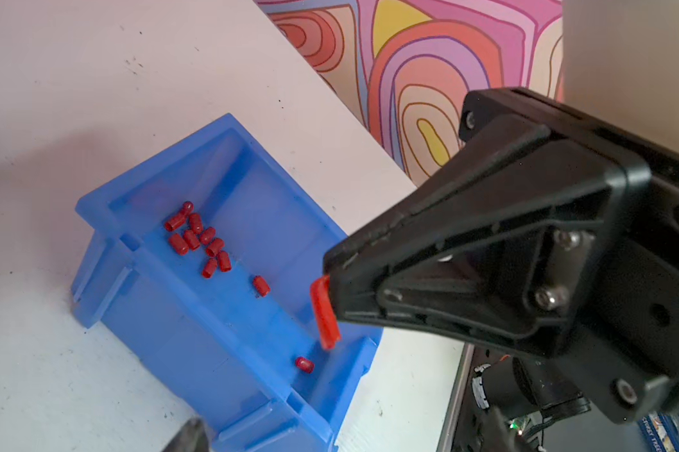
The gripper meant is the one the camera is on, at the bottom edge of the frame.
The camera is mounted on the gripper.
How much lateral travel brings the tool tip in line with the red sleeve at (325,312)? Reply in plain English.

The sideways correction needed to align the end effector with the red sleeve at (325,312) is 0.5 centimetres to the left.

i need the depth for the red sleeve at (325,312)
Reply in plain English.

The range from the camera to the red sleeve at (325,312) is 12.5 centimetres.

